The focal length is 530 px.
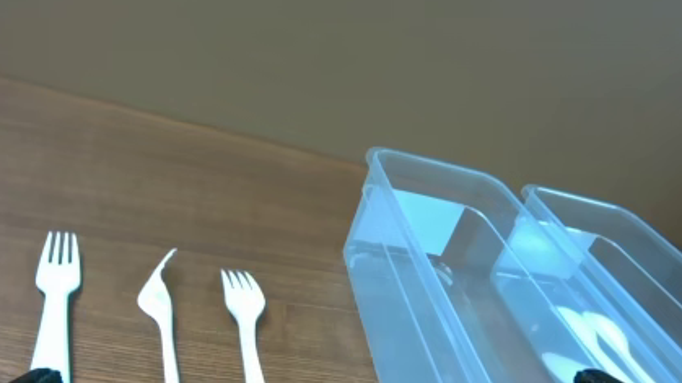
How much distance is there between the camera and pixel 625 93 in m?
0.662

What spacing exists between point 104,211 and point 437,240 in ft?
0.959

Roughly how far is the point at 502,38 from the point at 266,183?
1.026 feet

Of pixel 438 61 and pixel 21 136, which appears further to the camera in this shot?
pixel 438 61

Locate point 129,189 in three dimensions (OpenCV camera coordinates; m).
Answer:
(-0.182, -0.001, 0.448)

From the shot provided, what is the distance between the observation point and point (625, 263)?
0.513 m

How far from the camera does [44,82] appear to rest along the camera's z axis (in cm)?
56.4

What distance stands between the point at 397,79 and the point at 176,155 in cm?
26.4

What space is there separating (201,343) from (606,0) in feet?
1.837

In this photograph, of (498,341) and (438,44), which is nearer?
(498,341)

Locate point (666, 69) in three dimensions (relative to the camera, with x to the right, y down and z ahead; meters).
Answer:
(0.392, -0.147, 0.652)

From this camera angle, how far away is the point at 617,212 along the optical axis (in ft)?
1.691

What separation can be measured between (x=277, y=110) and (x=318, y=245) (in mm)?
208

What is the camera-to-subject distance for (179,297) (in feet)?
1.170

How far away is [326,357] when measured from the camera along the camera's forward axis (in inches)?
14.02

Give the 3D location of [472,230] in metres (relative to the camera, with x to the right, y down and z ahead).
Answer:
(0.120, 0.036, 0.489)

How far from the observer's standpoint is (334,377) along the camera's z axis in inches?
13.49

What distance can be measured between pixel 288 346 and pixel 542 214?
0.252 meters

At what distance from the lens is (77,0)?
52.9 centimetres

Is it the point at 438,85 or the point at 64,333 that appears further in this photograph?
the point at 438,85

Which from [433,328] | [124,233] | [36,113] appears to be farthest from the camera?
[36,113]

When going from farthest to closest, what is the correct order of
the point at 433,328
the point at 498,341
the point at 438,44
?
1. the point at 438,44
2. the point at 498,341
3. the point at 433,328

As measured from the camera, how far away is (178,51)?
56.8 centimetres
